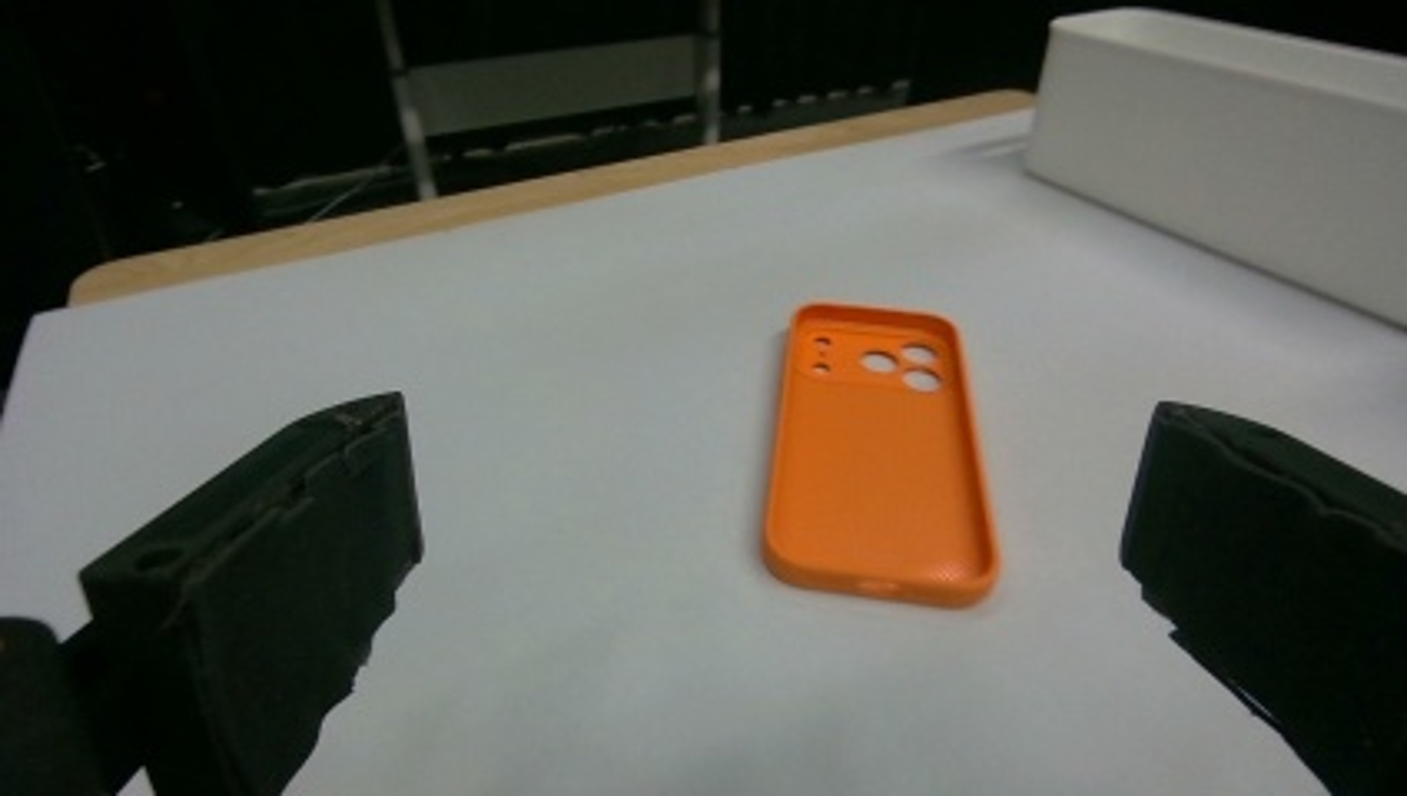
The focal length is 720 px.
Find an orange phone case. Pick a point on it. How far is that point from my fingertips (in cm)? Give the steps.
Where the fingertips would meet: at (769, 440), depth ≈ 11.2 cm
Orange phone case: at (881, 452), depth ≈ 27.2 cm
Ahead = object depth - fingertip depth = 27.2 - 11.2 = 16.0 cm
Right of the fingertips ≈ 5.8 cm
Down from the fingertips ≈ 1.4 cm
Straight-line distance = √(ahead² + right² + down²) = √(16.0² + 5.8² + 1.4²) = 17.1 cm
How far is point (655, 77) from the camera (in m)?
1.780
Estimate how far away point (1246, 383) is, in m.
0.313
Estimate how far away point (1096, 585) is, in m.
0.228
